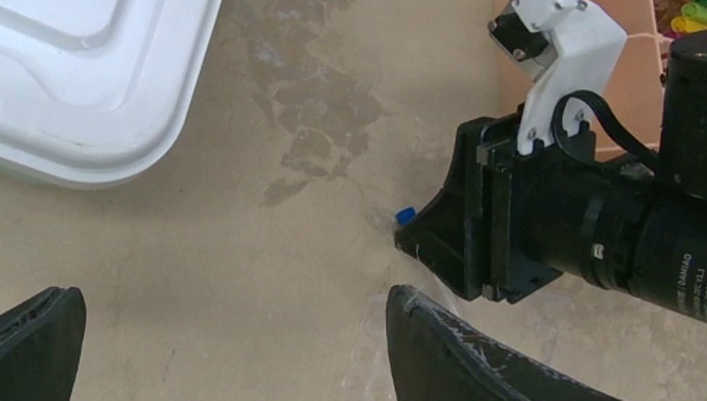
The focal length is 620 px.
Of pixel column 430, row 91 and pixel column 418, row 232, which one is farther from the camera? Reply in plain English.
Pixel column 430, row 91, by depth.
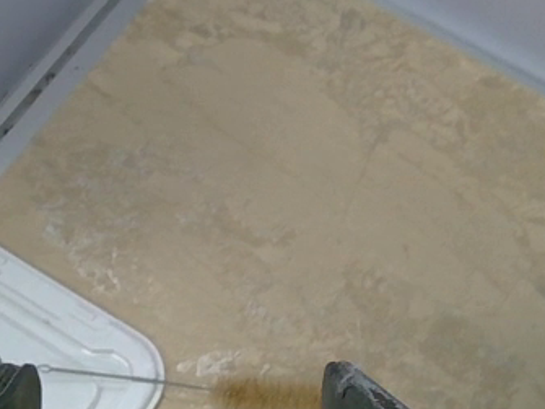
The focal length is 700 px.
Of pixel column 93, row 235 and pixel column 493, row 139, which one is farther from the camera? Reply in plain English.
Pixel column 493, row 139, by depth.
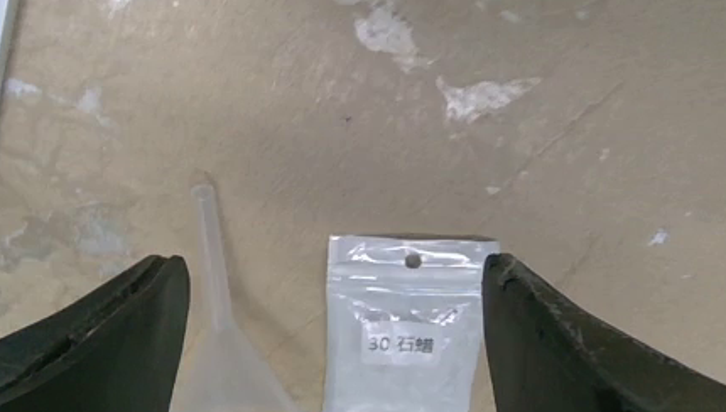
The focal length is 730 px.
Of pixel column 708, row 394 and pixel column 400, row 127, which one is farther from the camera? Reply in plain English.
Pixel column 400, row 127, by depth.
